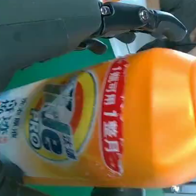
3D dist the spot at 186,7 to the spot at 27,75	109.4 centimetres.
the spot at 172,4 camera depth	115.0 centimetres.
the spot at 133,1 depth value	98.8 centimetres.
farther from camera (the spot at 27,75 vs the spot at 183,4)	The spot at 183,4.
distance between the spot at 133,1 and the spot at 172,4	31.8 centimetres.
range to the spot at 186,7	113.8 centimetres.
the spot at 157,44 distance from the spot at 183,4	47.5 centimetres.
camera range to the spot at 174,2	114.7 centimetres.
